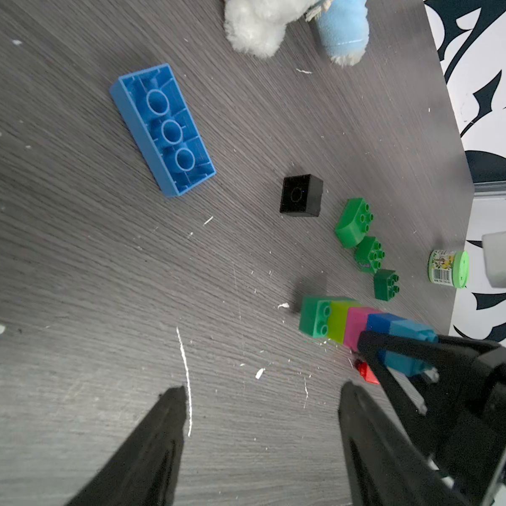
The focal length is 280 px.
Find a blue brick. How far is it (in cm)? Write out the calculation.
Location: (147, 95)
Opposite edges: (135, 142), (192, 117)
Apparent span = sqrt((192 - 135)^2 + (142 - 117)^2) = 62 px
True span ≈ 3.6 cm
Distance from the camera = focal length * true span / apparent span = 280 * 3.6 / 62 = 16.3 cm
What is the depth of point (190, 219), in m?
0.200
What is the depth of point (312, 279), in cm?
30.0
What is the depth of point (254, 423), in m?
0.253
